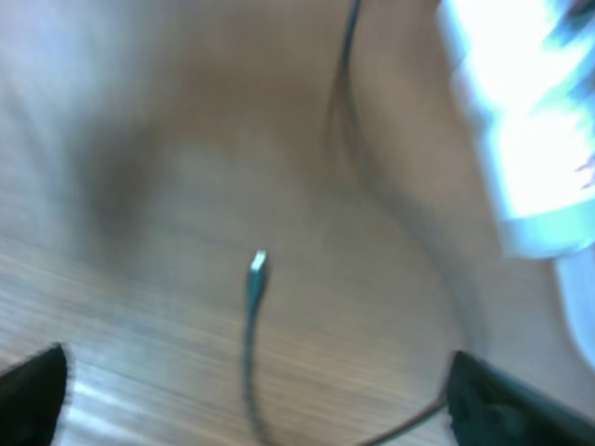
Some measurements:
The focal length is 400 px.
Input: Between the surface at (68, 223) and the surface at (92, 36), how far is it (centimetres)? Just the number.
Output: 16.1
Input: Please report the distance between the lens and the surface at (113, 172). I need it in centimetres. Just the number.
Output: 32.3
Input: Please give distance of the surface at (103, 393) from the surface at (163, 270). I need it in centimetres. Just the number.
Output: 11.6
